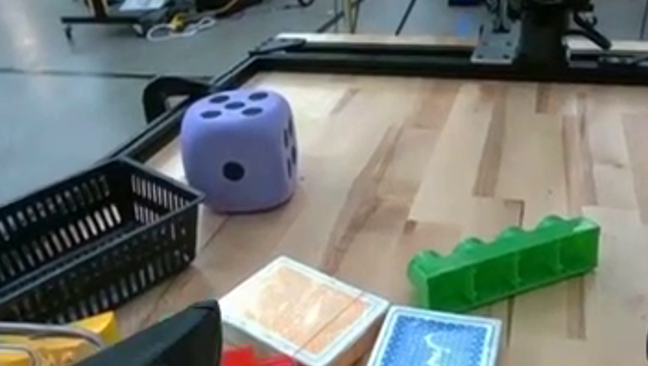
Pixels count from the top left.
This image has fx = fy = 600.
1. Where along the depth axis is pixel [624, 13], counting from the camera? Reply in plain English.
The distance from the camera to pixel [624, 13] is 105 cm.
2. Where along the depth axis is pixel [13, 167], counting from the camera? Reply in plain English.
The distance from the camera to pixel [13, 167] is 269 cm.
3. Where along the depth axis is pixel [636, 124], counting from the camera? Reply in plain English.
The distance from the camera to pixel [636, 124] is 57 cm.
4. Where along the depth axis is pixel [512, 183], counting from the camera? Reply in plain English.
The distance from the camera to pixel [512, 183] is 49 cm.
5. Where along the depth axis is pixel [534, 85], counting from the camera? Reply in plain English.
The distance from the camera to pixel [534, 85] is 68 cm.
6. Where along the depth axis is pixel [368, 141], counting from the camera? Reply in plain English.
The distance from the camera to pixel [368, 141] is 59 cm.
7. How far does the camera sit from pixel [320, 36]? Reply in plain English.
As far as I can tell, pixel [320, 36] is 88 cm from the camera.
